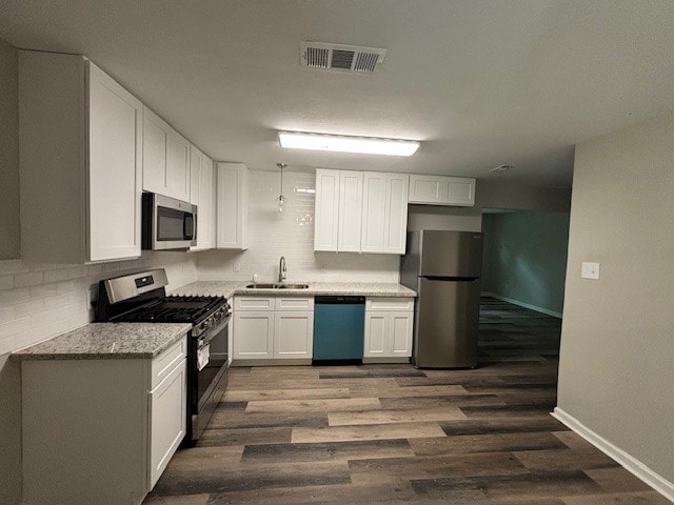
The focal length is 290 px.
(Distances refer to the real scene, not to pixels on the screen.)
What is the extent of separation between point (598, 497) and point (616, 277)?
1.46 metres

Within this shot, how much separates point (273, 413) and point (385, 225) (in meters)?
2.46

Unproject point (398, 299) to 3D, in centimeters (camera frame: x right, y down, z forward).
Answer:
(76, 57, 351)

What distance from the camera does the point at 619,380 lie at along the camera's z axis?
81.9 inches

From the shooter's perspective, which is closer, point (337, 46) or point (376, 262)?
point (337, 46)

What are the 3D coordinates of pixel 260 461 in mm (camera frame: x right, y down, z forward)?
(-523, 1431, 1958)

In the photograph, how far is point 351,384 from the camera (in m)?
3.05

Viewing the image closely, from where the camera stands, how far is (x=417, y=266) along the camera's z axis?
348 cm

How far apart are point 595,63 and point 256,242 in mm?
3558

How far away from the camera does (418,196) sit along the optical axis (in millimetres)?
3760

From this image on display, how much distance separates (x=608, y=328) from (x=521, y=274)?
18.6 ft

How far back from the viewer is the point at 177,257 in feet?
10.8

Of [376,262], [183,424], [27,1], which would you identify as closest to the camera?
[27,1]

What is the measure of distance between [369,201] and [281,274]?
1502mm

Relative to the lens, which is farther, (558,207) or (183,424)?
(558,207)

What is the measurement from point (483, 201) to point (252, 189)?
333 centimetres

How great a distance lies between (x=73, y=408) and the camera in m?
1.52

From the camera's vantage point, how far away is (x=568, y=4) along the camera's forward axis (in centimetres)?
105

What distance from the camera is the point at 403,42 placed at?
1273 millimetres

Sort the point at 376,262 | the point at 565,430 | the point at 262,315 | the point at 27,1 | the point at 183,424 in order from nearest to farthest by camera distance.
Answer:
the point at 27,1
the point at 183,424
the point at 565,430
the point at 262,315
the point at 376,262

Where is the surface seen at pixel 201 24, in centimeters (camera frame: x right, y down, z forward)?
(-57, -96, 121)

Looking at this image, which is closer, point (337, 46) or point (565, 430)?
point (337, 46)

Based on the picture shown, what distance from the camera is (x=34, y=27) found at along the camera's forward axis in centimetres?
127
